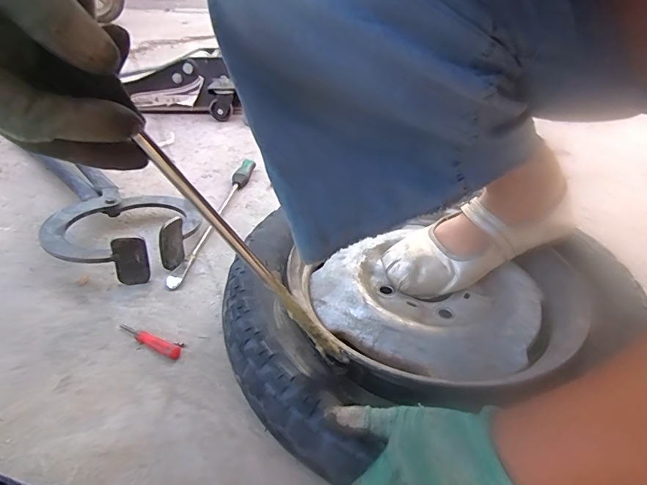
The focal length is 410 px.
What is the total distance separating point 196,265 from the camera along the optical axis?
59.1cm

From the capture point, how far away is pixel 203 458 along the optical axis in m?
0.36

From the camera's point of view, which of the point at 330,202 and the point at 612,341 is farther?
the point at 612,341

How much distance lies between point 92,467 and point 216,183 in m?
0.56

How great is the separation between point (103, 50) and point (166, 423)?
1.089 feet

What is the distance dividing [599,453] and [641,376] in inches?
2.01

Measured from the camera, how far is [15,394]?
41.1cm

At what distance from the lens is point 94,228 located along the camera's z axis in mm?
653

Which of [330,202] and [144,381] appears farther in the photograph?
[144,381]

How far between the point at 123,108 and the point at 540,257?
1.636 feet

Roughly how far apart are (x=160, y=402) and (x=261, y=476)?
0.426 ft

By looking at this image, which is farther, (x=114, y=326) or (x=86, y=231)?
(x=86, y=231)

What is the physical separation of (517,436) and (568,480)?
35mm

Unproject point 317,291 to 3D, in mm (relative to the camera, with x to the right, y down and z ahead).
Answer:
(-7, 56, 476)

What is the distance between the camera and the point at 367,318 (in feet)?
1.39

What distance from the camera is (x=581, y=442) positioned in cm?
22.3

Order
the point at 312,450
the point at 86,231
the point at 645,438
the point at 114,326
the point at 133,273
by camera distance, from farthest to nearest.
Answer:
the point at 86,231 > the point at 133,273 > the point at 114,326 > the point at 312,450 > the point at 645,438

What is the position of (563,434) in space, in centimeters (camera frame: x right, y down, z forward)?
(13.6, 10.9, 23.4)

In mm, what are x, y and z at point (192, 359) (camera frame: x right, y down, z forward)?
(-144, 129, 453)

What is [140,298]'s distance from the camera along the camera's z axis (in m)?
0.53

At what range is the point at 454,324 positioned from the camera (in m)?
0.43

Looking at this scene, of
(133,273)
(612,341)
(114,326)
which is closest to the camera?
(612,341)

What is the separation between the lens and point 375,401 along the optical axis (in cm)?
36.0
